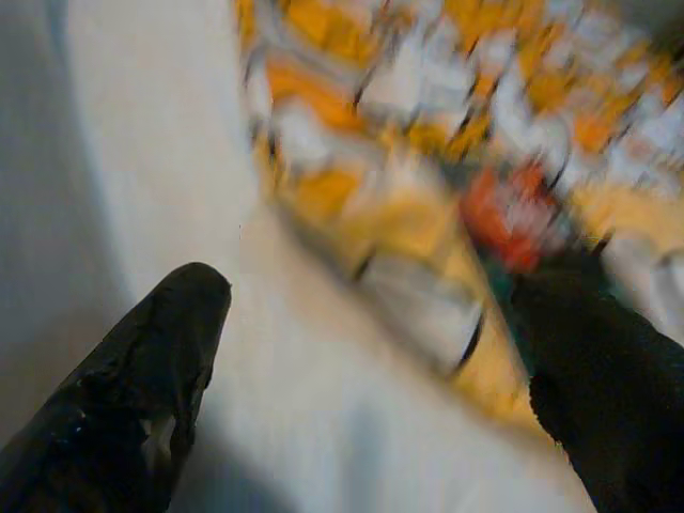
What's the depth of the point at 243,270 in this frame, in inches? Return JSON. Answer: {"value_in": 10.6}
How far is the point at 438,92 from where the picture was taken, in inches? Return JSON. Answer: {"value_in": 17.6}
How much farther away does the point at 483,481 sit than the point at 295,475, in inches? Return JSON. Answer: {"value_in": 1.5}
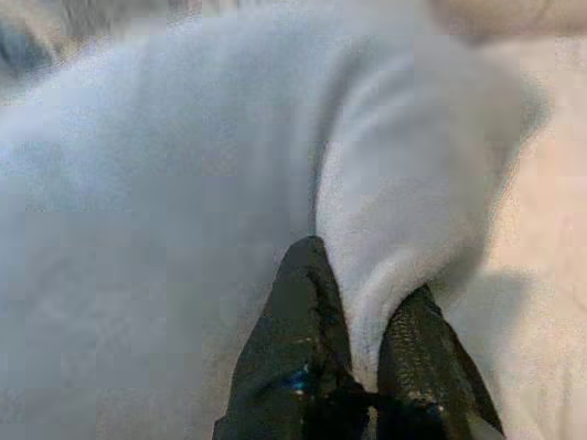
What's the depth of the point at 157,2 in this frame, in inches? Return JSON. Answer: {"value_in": 18.3}
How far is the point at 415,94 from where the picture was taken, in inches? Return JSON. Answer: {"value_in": 4.0}
